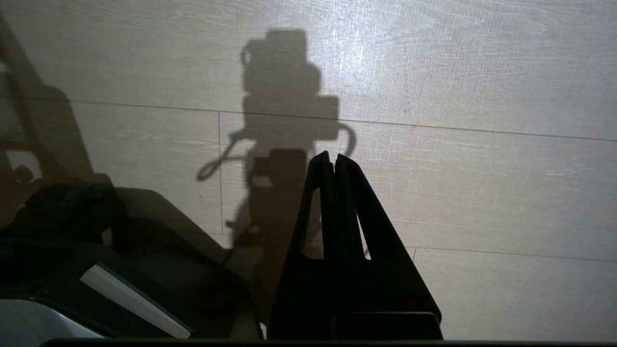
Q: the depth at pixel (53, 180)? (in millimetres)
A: 472
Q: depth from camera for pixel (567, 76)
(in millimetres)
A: 404
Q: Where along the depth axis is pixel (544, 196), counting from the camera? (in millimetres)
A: 466
